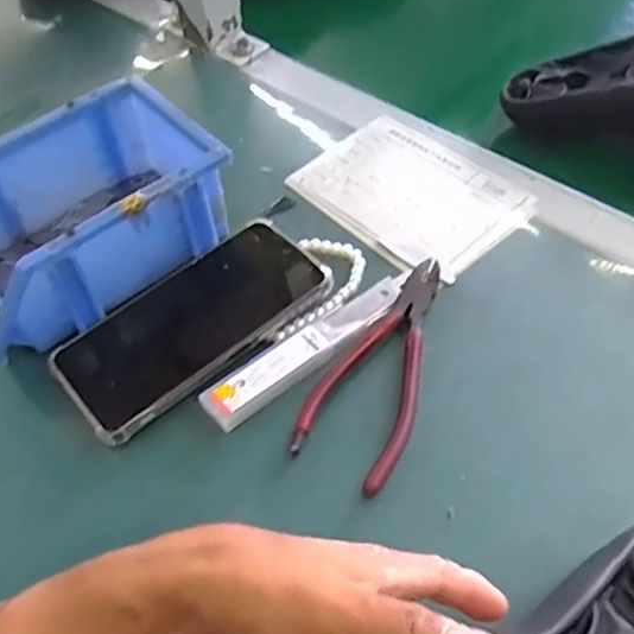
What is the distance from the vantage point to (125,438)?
1.281 feet

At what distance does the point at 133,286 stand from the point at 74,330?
0.046m

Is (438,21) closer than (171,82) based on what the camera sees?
No

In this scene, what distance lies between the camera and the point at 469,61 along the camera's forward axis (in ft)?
3.343

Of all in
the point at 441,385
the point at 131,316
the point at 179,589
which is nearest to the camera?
the point at 179,589

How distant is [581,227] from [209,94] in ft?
1.136

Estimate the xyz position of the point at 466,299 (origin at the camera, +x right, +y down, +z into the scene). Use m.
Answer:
(0.091, -0.010, 0.442)

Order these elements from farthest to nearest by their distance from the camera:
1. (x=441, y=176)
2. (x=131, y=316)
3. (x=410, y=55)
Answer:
(x=410, y=55), (x=441, y=176), (x=131, y=316)

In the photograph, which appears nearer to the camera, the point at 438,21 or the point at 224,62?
the point at 224,62

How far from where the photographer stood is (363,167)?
53.7cm

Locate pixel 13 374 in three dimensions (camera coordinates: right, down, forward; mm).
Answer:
(-178, 34, 412)

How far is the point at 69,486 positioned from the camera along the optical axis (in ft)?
1.300

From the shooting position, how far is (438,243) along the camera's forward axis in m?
0.478

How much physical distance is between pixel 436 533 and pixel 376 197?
25.0 cm

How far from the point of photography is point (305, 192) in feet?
1.710

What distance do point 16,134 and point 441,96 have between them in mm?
685

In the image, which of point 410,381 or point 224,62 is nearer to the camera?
point 410,381

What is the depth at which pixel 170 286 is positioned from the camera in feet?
1.510

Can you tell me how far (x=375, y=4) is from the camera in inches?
36.46

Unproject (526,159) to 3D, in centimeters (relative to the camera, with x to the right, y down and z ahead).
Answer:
(16.9, -12.6, 58.6)

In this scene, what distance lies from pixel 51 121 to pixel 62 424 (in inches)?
8.07

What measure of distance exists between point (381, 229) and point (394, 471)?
182 millimetres

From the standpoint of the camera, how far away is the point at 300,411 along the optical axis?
1.297 ft
